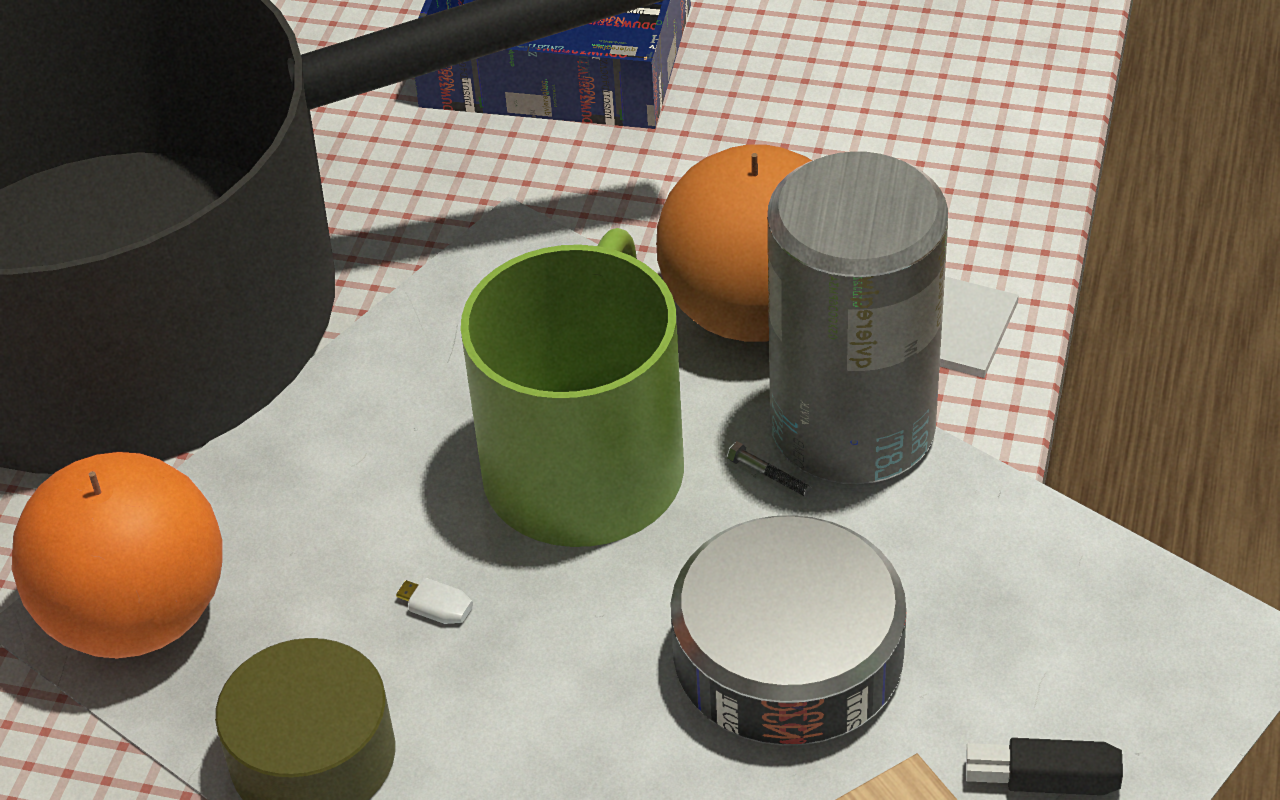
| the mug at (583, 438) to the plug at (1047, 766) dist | 20.5 cm |
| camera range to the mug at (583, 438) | 90.4 cm |
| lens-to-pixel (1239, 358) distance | 205.4 cm |
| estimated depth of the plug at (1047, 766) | 85.4 cm |
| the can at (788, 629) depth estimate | 87.4 cm |
